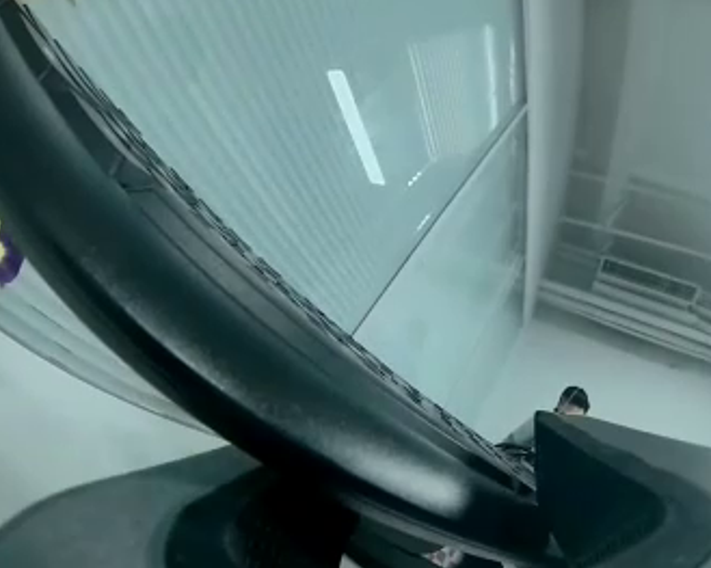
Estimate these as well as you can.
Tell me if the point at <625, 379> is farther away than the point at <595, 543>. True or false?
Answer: True
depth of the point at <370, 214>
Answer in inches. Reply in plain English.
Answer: 31.1 inches.
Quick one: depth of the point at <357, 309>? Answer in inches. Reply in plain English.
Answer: 34.5 inches, roughly.
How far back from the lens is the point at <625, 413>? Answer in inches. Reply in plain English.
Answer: That's 69.7 inches.
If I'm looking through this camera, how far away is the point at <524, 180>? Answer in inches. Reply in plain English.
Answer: 56.7 inches.
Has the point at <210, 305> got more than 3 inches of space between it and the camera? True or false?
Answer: False
